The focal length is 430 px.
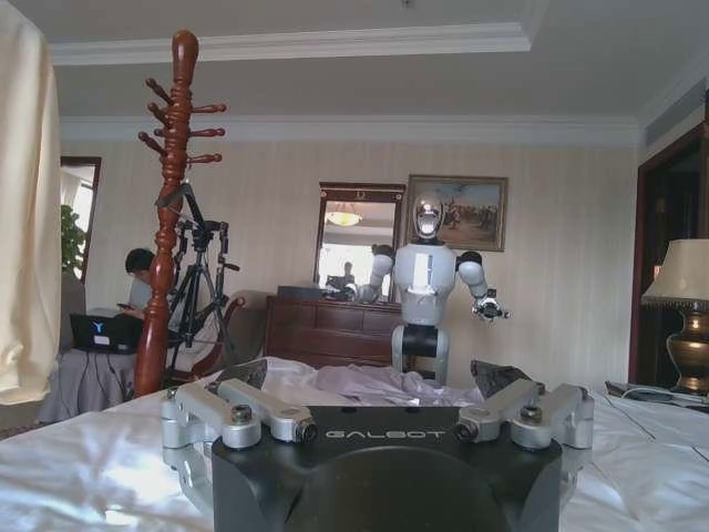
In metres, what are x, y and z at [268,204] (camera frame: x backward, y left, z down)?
(-3.915, 0.726, -0.583)

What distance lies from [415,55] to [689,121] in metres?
1.751

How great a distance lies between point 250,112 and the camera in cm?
387.1

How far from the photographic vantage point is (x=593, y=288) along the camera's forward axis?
3.308 meters

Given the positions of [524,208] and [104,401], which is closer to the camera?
[104,401]

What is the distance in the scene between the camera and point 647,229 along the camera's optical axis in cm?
314.8

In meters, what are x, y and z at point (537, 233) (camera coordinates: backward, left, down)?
(-3.432, -1.497, -0.284)

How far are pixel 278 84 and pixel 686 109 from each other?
108.55 inches

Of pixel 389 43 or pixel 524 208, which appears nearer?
pixel 389 43

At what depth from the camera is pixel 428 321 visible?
2.038 m

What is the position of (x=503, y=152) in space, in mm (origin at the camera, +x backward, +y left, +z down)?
(-3539, -1262, -956)

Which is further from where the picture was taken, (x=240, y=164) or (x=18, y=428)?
(x=240, y=164)

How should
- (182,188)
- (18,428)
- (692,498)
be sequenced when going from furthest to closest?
(18,428) → (182,188) → (692,498)

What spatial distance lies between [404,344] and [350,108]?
2.319 meters

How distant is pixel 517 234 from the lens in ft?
11.362

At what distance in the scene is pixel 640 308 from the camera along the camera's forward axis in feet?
10.289

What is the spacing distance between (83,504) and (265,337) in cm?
280.5

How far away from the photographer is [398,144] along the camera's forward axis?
372.6 cm

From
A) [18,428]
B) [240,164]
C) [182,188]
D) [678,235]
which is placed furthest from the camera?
[240,164]

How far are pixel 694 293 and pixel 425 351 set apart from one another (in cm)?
122.8

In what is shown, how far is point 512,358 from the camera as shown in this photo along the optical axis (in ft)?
11.212

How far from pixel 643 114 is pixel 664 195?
25.01 inches

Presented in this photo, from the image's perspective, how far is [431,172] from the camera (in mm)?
3647
